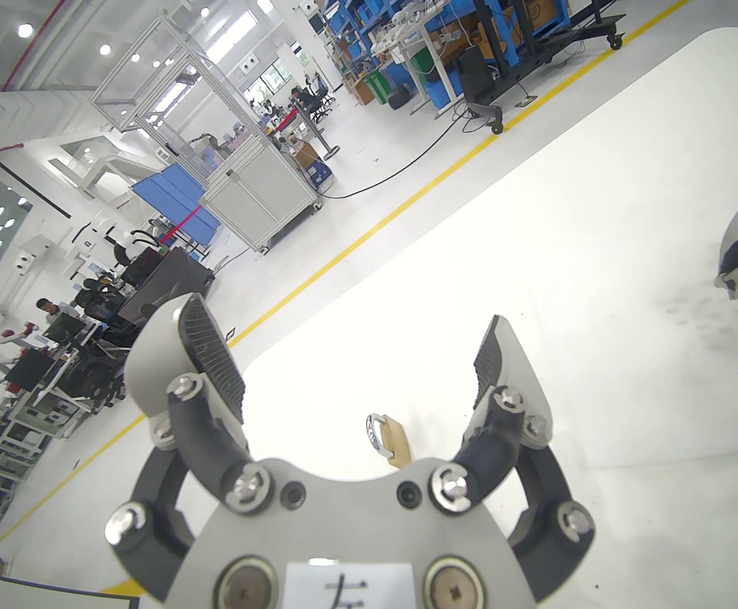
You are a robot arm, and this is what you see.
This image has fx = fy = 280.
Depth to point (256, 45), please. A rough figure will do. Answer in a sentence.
The range from the camera to point (256, 45) is 6.06 m.

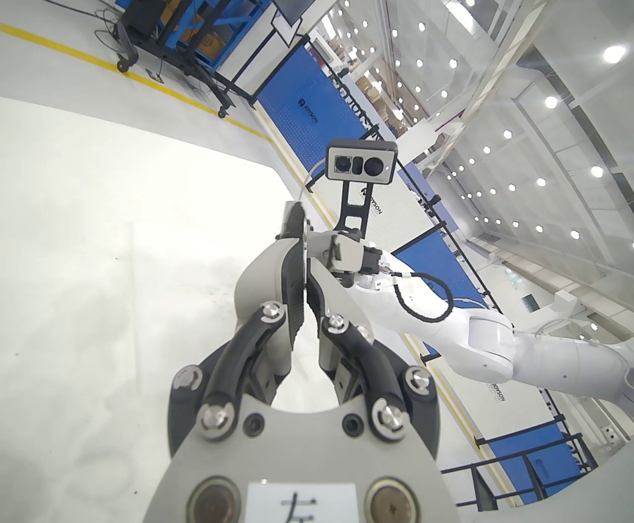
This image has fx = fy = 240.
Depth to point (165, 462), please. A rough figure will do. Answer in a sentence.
The range from the camera to point (165, 462) is 0.19 m.

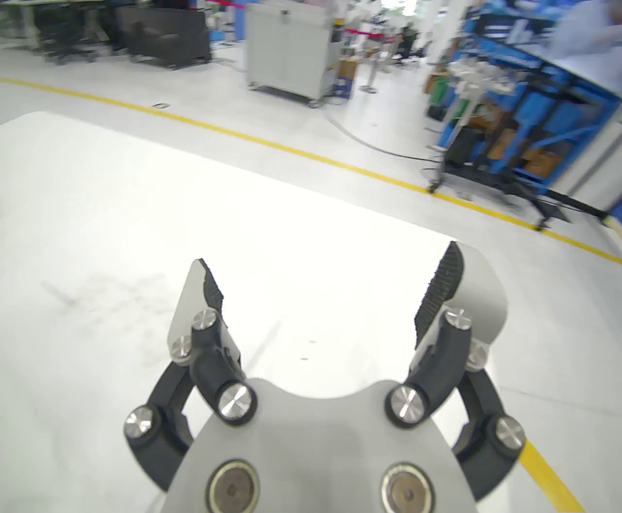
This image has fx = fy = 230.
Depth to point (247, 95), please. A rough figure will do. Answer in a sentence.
The range from the camera to point (247, 95) is 2.61 m.

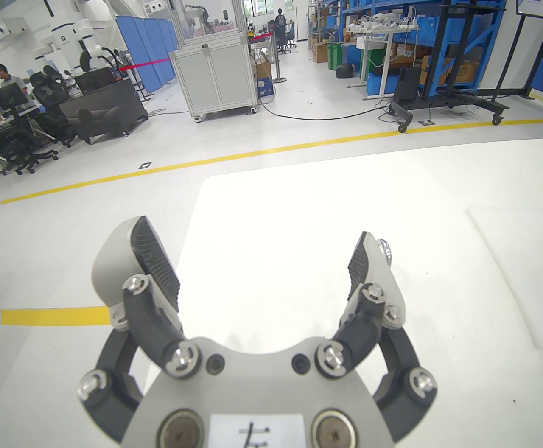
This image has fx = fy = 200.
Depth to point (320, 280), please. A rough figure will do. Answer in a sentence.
The range from the camera to point (320, 280) is 0.26 m.

